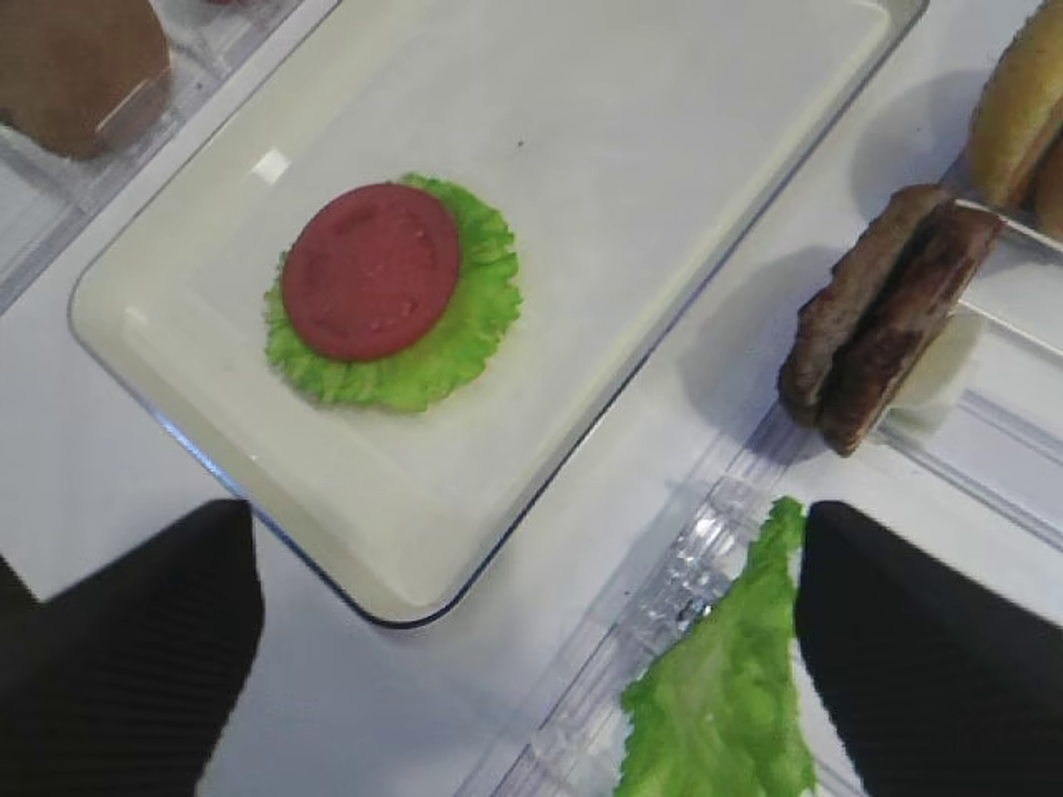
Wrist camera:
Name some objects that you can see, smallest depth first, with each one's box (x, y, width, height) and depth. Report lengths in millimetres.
- green lettuce leaf: [615, 498, 201, 299]; 228 mm
- bread bun: [967, 0, 96, 209]; 265 mm
- clear plastic container: [458, 219, 605, 578]; 302 mm
- green lettuce leaf: [266, 174, 256, 238]; 346 mm
- red tomato slice: [281, 184, 181, 178]; 352 mm
- white tray: [71, 0, 849, 624]; 384 mm
- bread bun: [0, 0, 169, 158]; 406 mm
- clear plastic container: [0, 0, 301, 312]; 448 mm

